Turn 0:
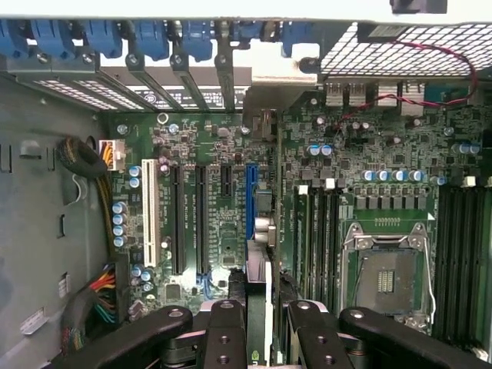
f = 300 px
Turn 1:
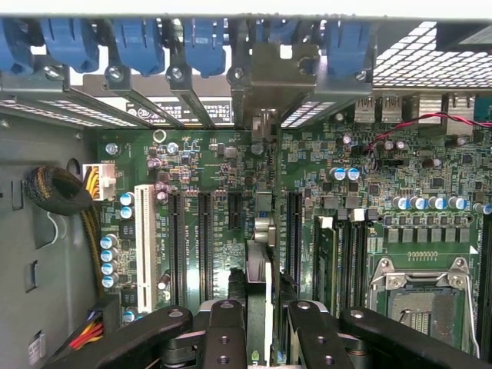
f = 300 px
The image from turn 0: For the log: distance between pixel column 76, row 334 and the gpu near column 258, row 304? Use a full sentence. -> The distance separating pixel column 76, row 334 and the gpu near column 258, row 304 is roughly 13.3 cm.
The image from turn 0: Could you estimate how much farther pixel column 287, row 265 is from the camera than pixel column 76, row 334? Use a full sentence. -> Subtracting the depth of pixel column 76, row 334 from that of pixel column 287, row 265 gives 6.8 cm.
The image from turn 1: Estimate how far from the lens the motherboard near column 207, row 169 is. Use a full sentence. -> The depth at the motherboard near column 207, row 169 is 21.1 cm.
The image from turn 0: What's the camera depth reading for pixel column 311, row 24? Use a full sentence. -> The depth at pixel column 311, row 24 is 12.2 cm.
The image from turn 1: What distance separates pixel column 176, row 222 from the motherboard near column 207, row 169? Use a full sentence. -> The direct distance between pixel column 176, row 222 and the motherboard near column 207, row 169 works out to 4.3 cm.
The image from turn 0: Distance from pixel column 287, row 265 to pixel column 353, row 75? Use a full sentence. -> The estimated distance from pixel column 287, row 265 to pixel column 353, row 75 is 15.7 cm.
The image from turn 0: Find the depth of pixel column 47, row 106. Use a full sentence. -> The estimated depth of pixel column 47, row 106 from the camera is 17.6 cm.
